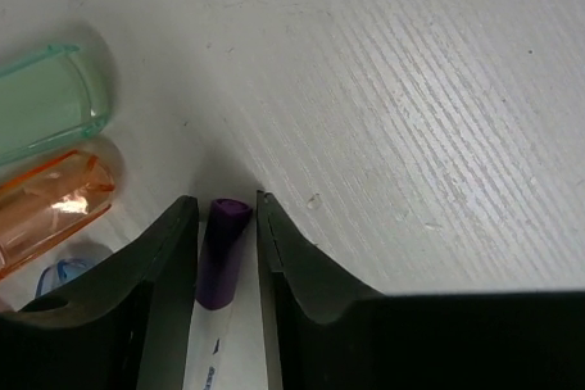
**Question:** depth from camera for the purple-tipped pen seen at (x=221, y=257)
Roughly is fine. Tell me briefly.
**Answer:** The z-distance from the camera to the purple-tipped pen seen at (x=221, y=257) is 14 cm.

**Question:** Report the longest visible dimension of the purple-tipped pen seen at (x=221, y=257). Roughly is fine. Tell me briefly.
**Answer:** Judging from the image, the purple-tipped pen seen at (x=221, y=257) is about 3 cm long.

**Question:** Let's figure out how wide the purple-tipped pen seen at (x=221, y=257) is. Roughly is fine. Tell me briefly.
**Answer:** The purple-tipped pen seen at (x=221, y=257) is approximately 1 cm in width.

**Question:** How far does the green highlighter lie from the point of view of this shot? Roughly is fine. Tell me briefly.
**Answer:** The green highlighter sits 13 cm from the camera.

